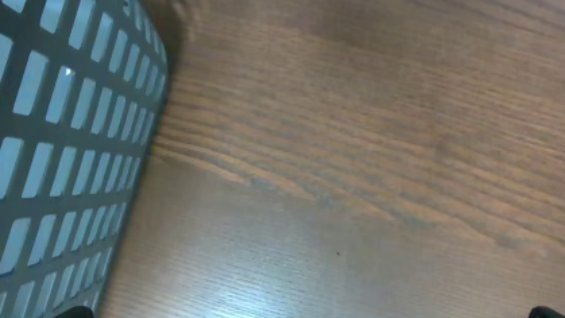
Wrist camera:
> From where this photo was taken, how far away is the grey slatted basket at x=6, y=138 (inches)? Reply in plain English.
The camera is separated from the grey slatted basket at x=6, y=138 by 7.2 inches.
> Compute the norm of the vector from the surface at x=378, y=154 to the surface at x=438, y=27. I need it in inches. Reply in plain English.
The distance from the surface at x=378, y=154 to the surface at x=438, y=27 is 4.9 inches.
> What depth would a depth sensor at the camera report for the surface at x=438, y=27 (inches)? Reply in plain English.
The surface at x=438, y=27 is at a depth of 15.1 inches.
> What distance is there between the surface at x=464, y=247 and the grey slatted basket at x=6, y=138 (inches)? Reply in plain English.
The segment joining the surface at x=464, y=247 and the grey slatted basket at x=6, y=138 has a length of 13.2 inches.
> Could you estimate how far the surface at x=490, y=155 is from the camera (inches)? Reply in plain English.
The image puts the surface at x=490, y=155 at a depth of 14.6 inches.
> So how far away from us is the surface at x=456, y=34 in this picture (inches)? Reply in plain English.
The scene depth at the surface at x=456, y=34 is 15.1 inches.
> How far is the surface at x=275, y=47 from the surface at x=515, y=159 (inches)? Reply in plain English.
The surface at x=275, y=47 and the surface at x=515, y=159 are 9.1 inches apart.
